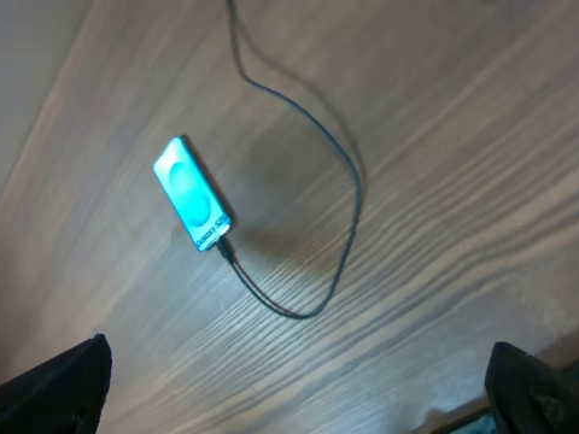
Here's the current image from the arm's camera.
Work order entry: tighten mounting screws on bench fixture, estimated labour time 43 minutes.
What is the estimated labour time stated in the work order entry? The estimated labour time is 43 minutes.
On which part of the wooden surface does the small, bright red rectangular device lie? The small rectangular device is light blue rather than red, and it lies left of the centre of the view.
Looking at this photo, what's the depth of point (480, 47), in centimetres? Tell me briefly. 32.6 cm or so.
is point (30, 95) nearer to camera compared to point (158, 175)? nope
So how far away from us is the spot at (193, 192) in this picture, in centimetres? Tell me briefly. Maybe 50.5 cm.
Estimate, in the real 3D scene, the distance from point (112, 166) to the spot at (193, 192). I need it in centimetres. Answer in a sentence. It comes to 18.7 cm.
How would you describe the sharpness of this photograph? Somewhat soft and slightly blurred.
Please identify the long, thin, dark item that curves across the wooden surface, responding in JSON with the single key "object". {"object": "cable"}
